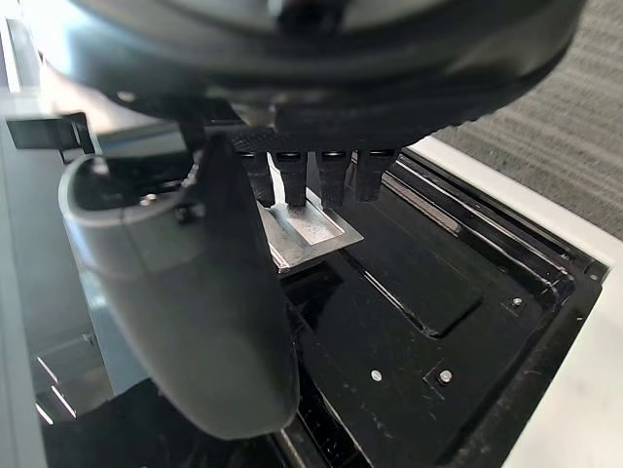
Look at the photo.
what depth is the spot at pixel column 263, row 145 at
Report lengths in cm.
Depth: 8.2 cm.
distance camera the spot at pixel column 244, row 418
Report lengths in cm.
Approximately 7.8 cm.
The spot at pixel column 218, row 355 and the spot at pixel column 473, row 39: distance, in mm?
Close to 73 mm.
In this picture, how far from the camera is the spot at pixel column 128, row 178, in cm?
5.2 cm from the camera.
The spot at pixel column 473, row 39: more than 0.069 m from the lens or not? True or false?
False
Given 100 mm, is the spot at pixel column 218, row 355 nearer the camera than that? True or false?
True
